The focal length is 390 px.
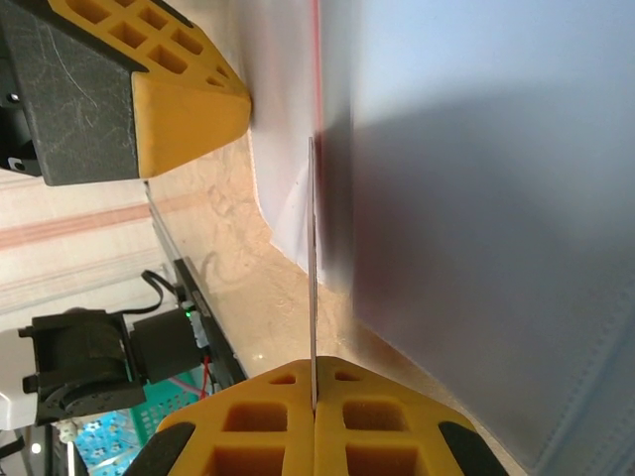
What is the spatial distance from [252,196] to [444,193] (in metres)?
0.125

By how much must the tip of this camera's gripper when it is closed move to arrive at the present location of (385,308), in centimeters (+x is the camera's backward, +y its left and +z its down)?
(-1.3, -1.8, -1.4)

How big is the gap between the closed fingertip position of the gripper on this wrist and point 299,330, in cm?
8.4

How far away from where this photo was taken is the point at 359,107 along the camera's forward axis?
91 mm

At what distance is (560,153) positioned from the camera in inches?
2.24

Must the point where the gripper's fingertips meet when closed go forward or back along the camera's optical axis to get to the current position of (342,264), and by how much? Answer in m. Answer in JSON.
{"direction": "forward", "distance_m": 0.028}

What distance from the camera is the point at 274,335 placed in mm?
213

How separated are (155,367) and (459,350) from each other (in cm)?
33.4

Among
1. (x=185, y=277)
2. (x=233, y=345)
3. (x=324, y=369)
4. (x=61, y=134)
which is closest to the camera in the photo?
(x=324, y=369)

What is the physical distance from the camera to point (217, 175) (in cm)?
23.0

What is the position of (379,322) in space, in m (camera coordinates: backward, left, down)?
(-0.112, -0.018, 0.025)

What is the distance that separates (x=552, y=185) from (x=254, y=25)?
113mm

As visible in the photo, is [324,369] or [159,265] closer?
[324,369]

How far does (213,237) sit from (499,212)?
240 mm

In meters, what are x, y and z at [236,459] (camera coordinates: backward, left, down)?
(-0.061, 0.012, 0.035)

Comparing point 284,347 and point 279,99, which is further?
point 284,347

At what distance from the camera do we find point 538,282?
0.215 feet

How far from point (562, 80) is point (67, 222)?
2.200ft

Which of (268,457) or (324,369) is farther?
(324,369)

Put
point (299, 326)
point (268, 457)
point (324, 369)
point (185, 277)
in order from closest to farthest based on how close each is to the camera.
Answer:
point (268, 457) → point (324, 369) → point (299, 326) → point (185, 277)

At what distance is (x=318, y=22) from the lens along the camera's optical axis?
0.099 metres

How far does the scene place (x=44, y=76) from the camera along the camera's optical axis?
0.102 metres

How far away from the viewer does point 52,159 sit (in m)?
0.119

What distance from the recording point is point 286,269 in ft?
0.568

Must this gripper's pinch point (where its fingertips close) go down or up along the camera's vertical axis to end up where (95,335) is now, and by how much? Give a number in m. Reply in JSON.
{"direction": "down", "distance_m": 0.052}

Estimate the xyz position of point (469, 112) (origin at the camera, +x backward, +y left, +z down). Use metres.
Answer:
(-0.067, -0.027, -0.021)

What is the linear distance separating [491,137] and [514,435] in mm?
60
